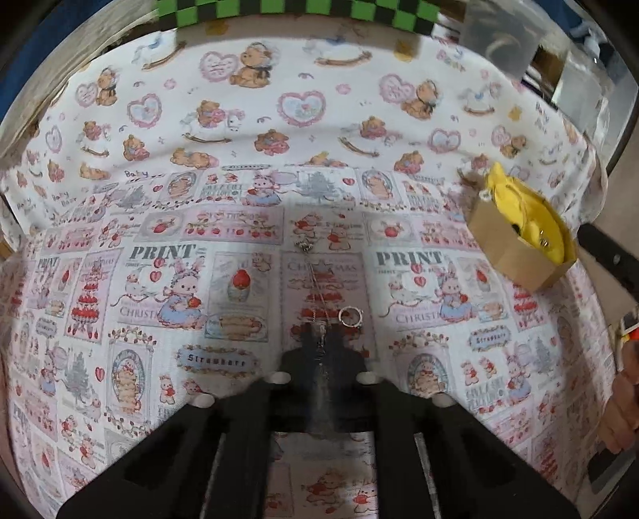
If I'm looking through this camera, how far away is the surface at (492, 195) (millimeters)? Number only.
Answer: 173
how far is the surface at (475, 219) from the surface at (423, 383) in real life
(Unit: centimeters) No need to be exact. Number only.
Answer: 15
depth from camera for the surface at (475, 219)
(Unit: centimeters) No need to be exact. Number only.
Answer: 19
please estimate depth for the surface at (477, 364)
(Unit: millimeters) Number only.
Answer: 125
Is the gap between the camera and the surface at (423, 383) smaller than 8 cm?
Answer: No
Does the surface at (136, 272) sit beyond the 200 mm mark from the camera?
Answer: No
